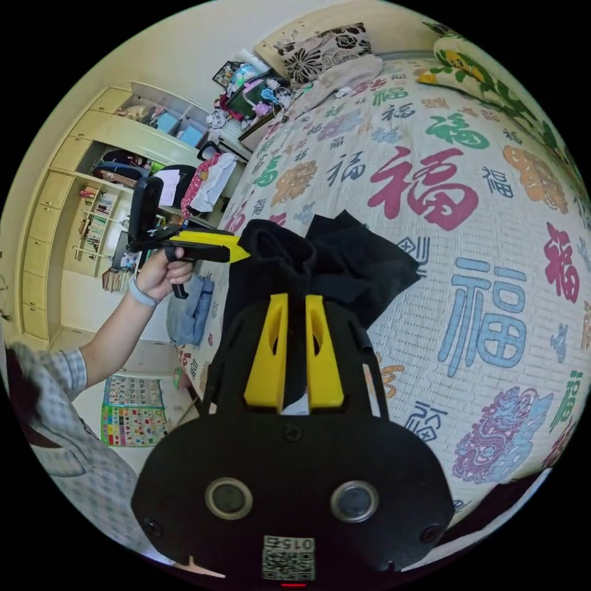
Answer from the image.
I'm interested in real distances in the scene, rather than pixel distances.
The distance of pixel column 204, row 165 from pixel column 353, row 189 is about 1285 millimeters.
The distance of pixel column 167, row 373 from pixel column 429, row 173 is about 2356 millimeters.
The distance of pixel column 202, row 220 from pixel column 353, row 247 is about 1883 millimeters.
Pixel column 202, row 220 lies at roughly 1561 millimeters from the camera.
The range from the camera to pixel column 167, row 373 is 1512 millimeters.
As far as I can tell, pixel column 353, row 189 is 258 millimeters from the camera.
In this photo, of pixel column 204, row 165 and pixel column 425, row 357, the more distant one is pixel column 204, row 165.
